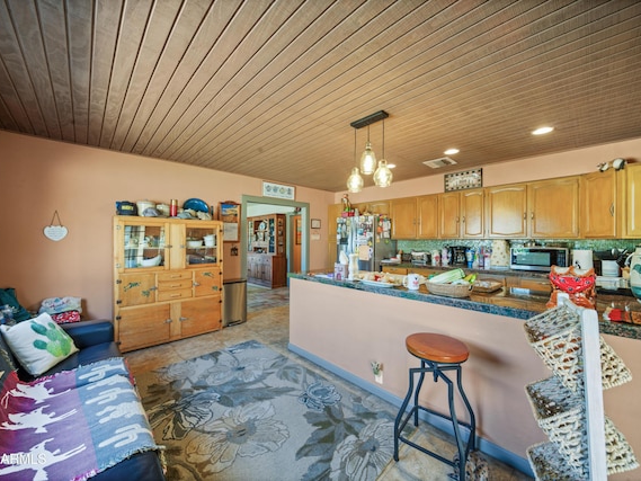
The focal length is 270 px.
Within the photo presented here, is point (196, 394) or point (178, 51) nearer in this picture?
point (178, 51)

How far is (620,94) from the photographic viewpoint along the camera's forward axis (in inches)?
78.3

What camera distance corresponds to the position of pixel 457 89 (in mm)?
2008

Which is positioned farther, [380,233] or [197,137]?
[380,233]

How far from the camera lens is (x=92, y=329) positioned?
2408mm

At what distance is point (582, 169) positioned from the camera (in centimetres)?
317

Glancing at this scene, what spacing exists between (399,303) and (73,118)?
138 inches

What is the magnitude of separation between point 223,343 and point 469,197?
13.5 feet

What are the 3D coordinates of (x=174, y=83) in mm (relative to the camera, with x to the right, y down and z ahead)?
(-1093, -1172, 2010)

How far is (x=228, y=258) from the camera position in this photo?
4624 millimetres

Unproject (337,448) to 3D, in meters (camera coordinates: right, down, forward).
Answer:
(0.11, 1.33, 1.69)

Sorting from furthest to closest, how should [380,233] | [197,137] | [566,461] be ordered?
[380,233]
[197,137]
[566,461]

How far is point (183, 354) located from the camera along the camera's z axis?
3143 mm

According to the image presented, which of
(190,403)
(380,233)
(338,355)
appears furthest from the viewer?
(380,233)

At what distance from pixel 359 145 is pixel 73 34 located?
8.32 ft

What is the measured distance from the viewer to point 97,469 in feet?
3.45

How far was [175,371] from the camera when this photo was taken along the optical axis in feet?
8.92

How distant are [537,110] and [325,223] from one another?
4.26 metres

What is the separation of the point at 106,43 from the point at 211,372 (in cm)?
273

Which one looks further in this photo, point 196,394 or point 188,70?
point 196,394

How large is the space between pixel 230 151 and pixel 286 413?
3034mm

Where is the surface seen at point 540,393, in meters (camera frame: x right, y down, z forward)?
(0.73, 0.51, 0.87)

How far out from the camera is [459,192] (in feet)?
13.6
